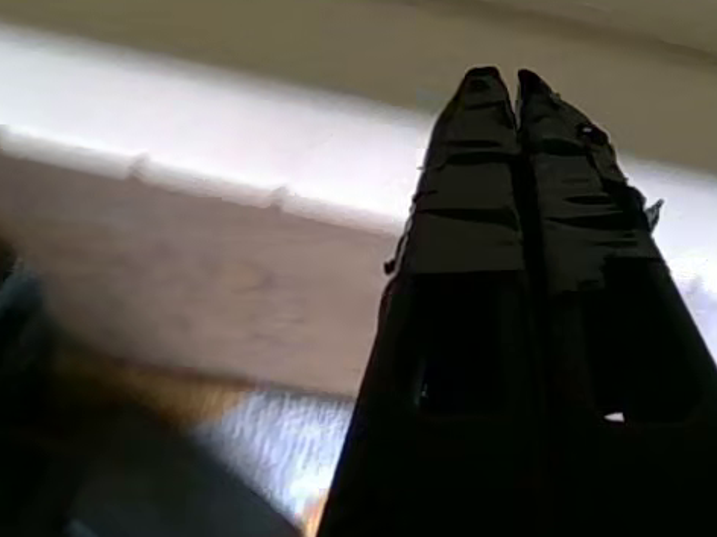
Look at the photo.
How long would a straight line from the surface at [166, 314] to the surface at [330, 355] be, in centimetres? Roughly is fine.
12cm
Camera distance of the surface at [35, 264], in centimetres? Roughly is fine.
68cm
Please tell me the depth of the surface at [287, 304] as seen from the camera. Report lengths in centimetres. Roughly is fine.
67cm
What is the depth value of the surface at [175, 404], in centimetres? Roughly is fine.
71cm
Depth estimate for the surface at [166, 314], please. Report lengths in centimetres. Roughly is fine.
69cm
